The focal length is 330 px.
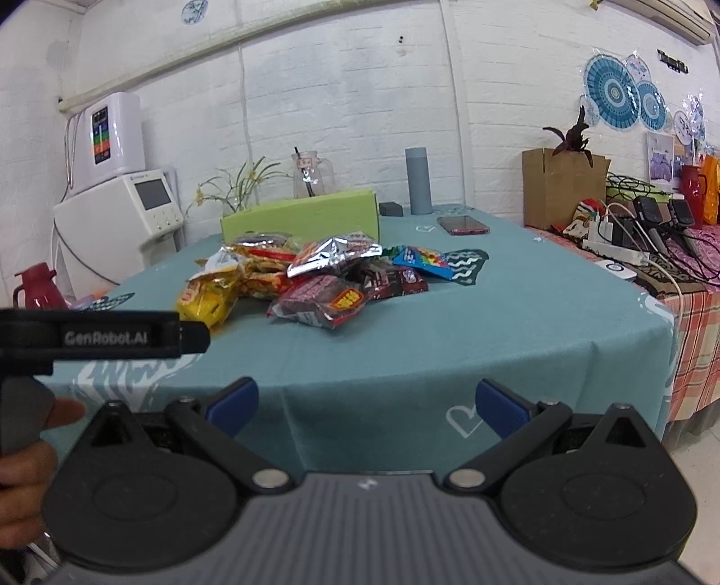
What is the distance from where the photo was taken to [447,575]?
33 millimetres

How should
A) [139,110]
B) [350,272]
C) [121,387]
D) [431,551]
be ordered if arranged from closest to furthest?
1. [431,551]
2. [121,387]
3. [350,272]
4. [139,110]

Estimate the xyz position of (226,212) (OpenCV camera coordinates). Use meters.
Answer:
(-0.432, -0.255, 0.899)

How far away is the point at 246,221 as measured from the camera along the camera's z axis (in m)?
0.55

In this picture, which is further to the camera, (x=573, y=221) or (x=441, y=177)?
(x=441, y=177)

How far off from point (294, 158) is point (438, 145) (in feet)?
1.47

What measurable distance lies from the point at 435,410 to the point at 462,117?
988 millimetres

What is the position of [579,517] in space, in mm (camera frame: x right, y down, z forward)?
(34, 36, 39)

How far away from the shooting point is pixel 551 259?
0.42 meters

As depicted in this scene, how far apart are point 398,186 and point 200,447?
3.399 feet

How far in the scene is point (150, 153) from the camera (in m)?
0.92

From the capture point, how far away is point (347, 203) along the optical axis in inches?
21.23

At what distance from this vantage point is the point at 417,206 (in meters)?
0.88

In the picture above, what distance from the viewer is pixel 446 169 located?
39.17 inches

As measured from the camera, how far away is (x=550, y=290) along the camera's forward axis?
0.33 m

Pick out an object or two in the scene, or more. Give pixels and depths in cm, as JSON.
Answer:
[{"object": "cardboard box", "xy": [560, 189], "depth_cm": 86.6}, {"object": "grey cylinder", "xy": [417, 181], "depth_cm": 85.6}]

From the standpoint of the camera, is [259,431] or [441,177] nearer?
[259,431]

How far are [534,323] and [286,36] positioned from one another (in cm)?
110.2
